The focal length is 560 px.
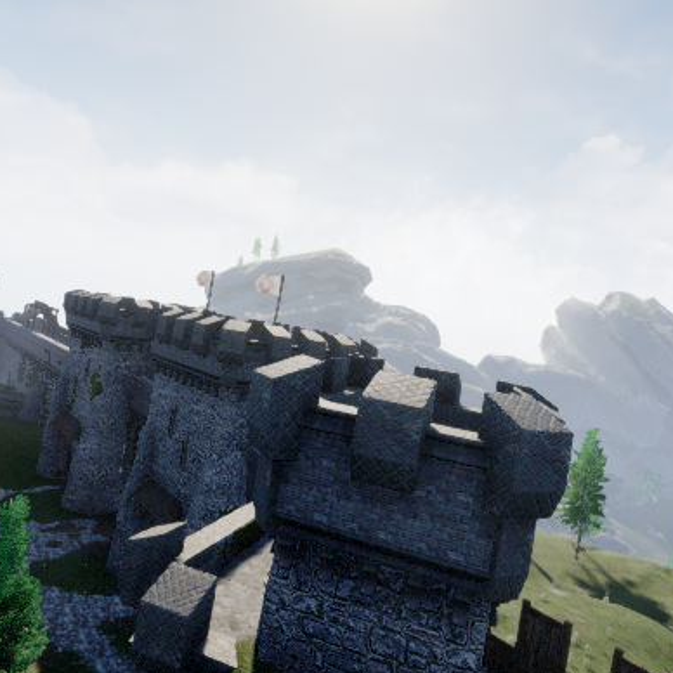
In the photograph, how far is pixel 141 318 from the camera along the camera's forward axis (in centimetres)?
4587

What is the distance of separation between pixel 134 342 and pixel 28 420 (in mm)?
31968

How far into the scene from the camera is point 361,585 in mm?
12382

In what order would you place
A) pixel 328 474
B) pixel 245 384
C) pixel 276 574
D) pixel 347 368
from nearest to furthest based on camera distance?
pixel 328 474
pixel 276 574
pixel 347 368
pixel 245 384

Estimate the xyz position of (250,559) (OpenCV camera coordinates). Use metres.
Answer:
(-3.09, 8.00, 20.06)

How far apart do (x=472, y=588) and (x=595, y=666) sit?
32609 millimetres

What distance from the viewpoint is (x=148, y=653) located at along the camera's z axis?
43.8ft

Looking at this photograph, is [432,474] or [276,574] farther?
[276,574]

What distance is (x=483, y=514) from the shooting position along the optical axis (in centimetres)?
1129

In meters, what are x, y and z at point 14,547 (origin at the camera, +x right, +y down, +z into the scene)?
(-9.66, 6.34, 16.68)

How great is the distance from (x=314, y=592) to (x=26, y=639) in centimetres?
1046

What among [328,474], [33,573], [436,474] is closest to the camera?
[436,474]

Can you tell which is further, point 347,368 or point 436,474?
point 347,368

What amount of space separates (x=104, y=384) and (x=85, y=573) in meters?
15.3

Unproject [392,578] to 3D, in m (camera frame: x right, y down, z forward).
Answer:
(1.22, 5.31, 12.33)

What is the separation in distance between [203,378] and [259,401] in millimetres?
20025

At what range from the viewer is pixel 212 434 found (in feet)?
102

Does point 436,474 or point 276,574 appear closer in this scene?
point 436,474

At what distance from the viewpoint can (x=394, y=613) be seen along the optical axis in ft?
40.3

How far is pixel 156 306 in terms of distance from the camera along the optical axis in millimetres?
57726

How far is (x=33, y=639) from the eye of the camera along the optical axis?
1709cm

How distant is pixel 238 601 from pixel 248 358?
15038mm

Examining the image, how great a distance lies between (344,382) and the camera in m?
15.9
